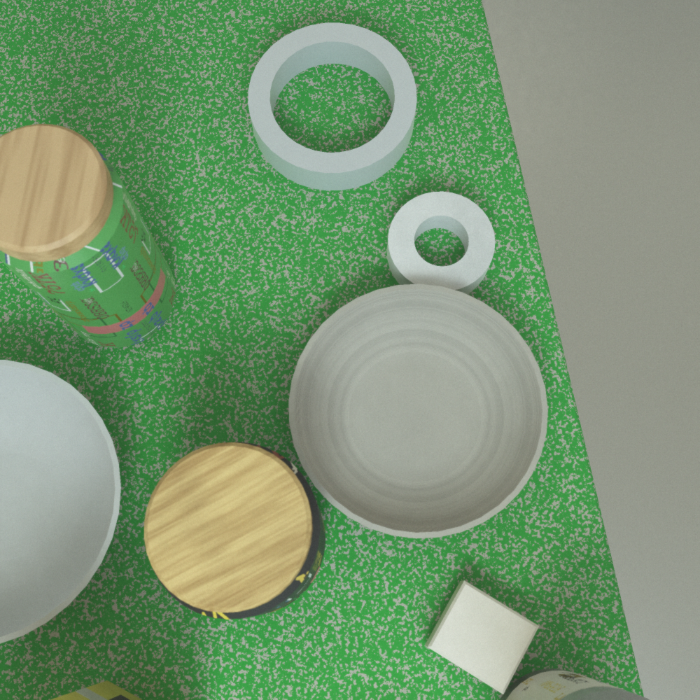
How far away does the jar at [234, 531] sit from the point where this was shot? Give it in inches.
15.5 inches.
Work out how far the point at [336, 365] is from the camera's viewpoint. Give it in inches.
20.2 inches.
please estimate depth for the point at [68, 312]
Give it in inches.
18.2 inches.
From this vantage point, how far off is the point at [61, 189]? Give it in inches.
15.4 inches.
